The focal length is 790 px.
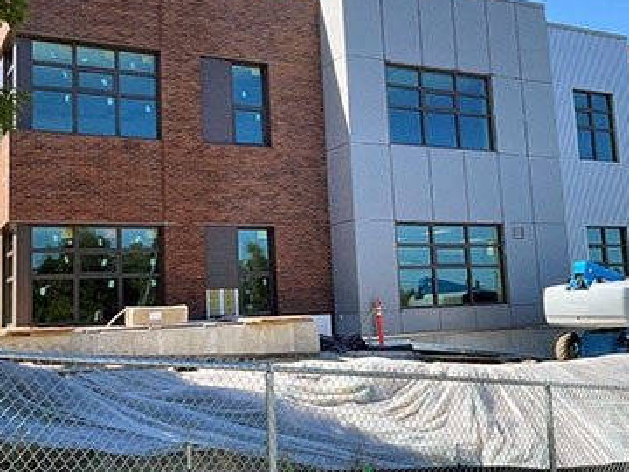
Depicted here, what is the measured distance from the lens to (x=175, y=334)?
43.8ft

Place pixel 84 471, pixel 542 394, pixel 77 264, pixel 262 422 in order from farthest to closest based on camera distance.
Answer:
pixel 77 264, pixel 542 394, pixel 262 422, pixel 84 471

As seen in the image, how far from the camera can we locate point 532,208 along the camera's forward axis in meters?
20.3

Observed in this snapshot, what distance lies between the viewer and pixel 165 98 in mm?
16366

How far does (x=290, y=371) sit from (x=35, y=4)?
1230cm

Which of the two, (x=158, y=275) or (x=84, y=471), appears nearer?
(x=84, y=471)

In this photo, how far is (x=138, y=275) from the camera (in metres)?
15.9

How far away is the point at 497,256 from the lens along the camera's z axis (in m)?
19.7

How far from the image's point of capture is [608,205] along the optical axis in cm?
2226

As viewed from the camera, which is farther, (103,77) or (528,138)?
(528,138)

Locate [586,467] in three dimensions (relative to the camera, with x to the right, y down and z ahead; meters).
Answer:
(2.60, 2.21, 7.68)

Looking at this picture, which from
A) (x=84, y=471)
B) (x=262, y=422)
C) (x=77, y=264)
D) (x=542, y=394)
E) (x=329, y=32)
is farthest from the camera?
(x=329, y=32)

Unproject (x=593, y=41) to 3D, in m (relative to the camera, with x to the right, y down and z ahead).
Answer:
(8.06, -5.64, 22.70)

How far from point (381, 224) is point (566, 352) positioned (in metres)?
4.99

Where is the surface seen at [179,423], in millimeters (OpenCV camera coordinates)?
(-1111, 1536, 6504)

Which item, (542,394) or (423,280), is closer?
(542,394)

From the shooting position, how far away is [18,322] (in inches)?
579

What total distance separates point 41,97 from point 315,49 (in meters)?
6.45

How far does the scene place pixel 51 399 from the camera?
20.5 feet

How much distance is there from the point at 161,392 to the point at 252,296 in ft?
31.8

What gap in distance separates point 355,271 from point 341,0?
6132 millimetres

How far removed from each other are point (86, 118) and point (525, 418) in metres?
11.0

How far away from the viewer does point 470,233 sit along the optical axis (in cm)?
1936
